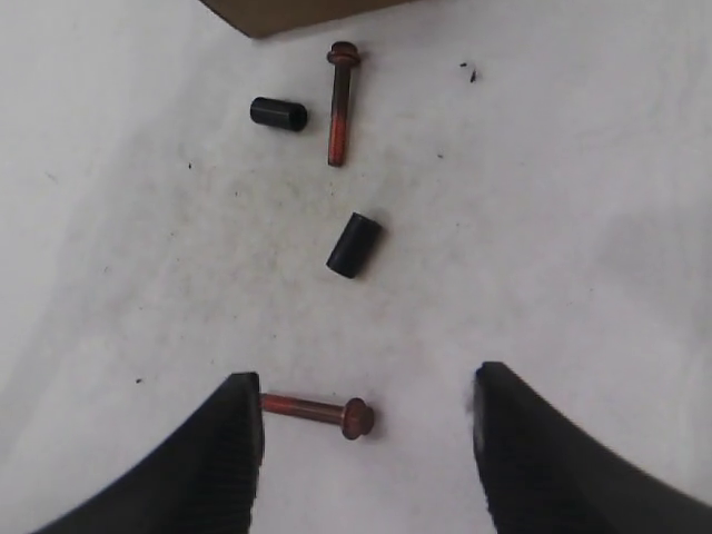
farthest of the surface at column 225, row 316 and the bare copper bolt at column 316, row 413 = the surface at column 225, row 316
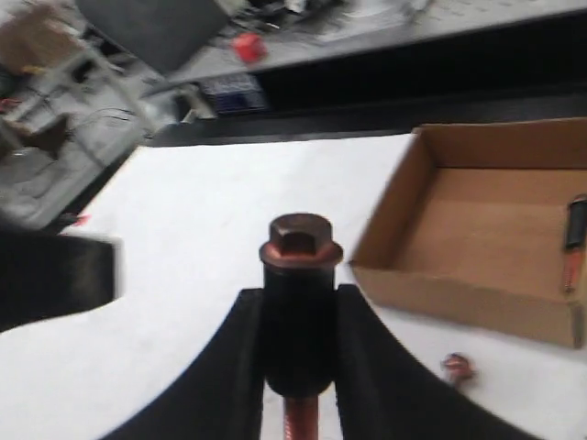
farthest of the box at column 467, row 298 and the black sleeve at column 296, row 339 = the box
